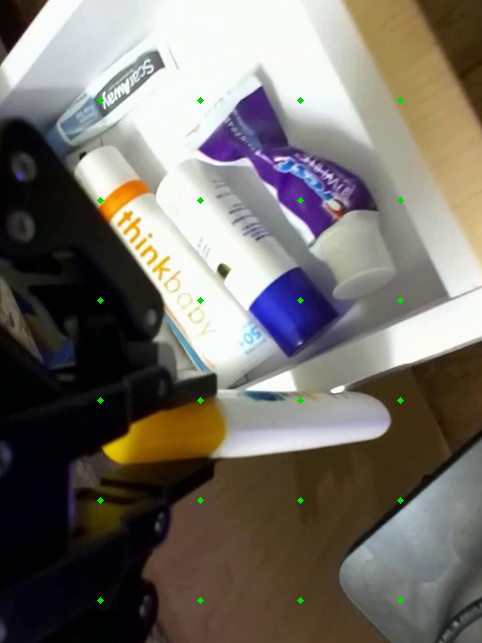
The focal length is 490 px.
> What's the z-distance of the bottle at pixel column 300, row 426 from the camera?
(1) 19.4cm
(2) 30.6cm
1
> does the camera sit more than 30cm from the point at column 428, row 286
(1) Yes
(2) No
2
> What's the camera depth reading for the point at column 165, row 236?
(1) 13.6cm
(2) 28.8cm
2
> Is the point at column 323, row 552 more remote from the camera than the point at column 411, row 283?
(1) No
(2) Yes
2
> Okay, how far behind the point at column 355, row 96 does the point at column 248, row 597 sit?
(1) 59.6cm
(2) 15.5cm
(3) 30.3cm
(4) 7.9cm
2
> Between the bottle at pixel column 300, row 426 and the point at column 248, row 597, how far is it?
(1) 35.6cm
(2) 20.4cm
2
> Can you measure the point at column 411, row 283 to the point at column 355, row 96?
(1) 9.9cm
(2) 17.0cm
1
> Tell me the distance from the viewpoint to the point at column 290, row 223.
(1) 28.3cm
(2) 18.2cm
1
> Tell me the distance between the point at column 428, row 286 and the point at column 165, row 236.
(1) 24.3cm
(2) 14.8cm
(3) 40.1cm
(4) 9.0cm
2
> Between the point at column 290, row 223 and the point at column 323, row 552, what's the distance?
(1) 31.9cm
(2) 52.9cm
1
